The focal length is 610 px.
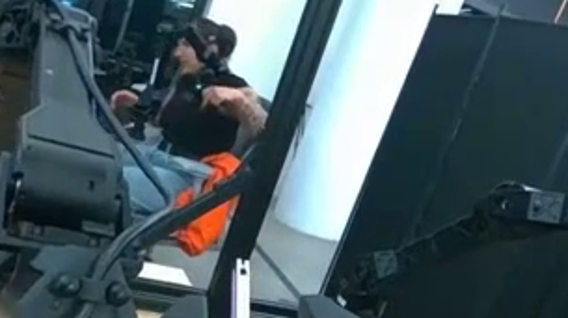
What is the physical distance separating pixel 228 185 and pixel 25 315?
1.897ft

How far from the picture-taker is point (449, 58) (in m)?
2.883

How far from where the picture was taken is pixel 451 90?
2.813 meters

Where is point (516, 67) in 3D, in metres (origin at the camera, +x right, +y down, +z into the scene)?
(0.891, -0.346, 2.535)

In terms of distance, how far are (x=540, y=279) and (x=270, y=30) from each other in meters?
2.384

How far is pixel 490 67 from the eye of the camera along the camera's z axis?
2.653m

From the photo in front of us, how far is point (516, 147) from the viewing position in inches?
94.99

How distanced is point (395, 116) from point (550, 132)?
90.6 cm

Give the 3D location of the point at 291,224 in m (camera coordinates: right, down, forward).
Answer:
(0.038, 0.441, 4.063)

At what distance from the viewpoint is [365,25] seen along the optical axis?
4.016m

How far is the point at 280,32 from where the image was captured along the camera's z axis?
13.158 feet

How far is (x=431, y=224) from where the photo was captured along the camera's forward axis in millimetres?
2681

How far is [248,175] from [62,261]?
1.840 feet

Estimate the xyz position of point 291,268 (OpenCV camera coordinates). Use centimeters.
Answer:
(3.4, 63.0, 344.3)

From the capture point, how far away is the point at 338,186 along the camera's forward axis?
394.8 cm

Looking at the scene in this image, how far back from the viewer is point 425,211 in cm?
273.4

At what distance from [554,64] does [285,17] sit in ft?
6.478
